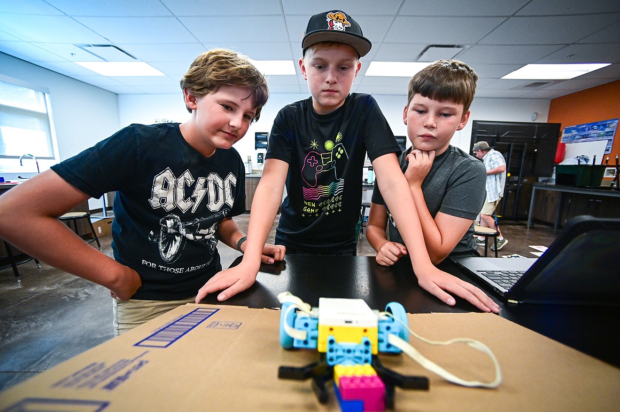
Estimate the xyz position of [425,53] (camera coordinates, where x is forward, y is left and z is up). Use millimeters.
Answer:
(3529, -1597, 2117)

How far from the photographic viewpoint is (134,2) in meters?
2.48

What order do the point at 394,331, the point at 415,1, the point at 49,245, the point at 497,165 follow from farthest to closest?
the point at 497,165 → the point at 415,1 → the point at 49,245 → the point at 394,331

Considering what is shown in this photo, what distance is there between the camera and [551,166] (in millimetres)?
5425

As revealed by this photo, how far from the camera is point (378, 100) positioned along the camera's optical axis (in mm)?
5711

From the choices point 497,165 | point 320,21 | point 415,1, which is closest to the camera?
point 320,21

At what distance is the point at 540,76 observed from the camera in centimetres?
423

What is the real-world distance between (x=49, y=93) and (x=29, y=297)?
431 cm

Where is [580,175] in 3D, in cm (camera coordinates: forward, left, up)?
(394, -419, 48)

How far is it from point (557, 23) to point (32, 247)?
4.38m

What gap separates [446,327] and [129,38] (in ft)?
14.5

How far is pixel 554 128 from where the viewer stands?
5277 mm

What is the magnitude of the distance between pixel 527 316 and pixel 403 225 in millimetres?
336

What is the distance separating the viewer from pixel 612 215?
12.8ft

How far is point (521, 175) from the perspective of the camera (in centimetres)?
541

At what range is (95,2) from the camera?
8.16ft

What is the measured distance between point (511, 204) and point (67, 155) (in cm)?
906

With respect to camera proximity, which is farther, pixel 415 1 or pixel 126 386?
pixel 415 1

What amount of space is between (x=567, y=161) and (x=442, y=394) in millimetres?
7525

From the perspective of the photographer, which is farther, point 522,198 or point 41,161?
point 522,198

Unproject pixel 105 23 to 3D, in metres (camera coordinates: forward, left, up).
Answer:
(2.88, 2.31, 2.06)

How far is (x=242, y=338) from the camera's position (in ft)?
1.17

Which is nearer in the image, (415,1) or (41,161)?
(415,1)
